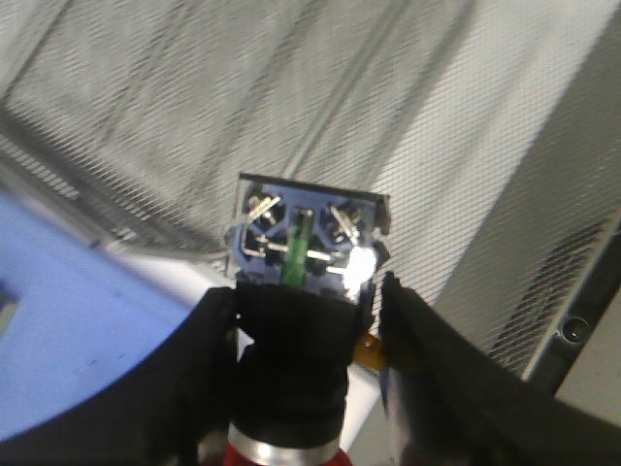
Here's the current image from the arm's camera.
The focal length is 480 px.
Operator: Determine the additional camera distance of the spot at pixel (256, 371) over the spot at pixel (418, 386). Measure in centimetres. Use a full sentence.
Robot: The camera's distance to the spot at pixel (256, 371) is greater than its distance to the spot at pixel (418, 386) by 2.0 cm.
Operator: Determine the additional camera distance of the button near (296, 331) over the spot at pixel (146, 435). Measure in centimetres. Use a full sentence.
Robot: The camera's distance to the button near (296, 331) is greater than its distance to the spot at pixel (146, 435) by 5.1 cm.
Operator: the depth at the spot at pixel (275, 449)? Measure in centimetres. Use a full sentence.
Robot: The depth of the spot at pixel (275, 449) is 10.5 cm.
Operator: How far away does the spot at pixel (358, 257) sit from the point where this was shot? Measure in centimetres. Use a full sentence.
Robot: The spot at pixel (358, 257) has a depth from the camera of 10.8 cm.
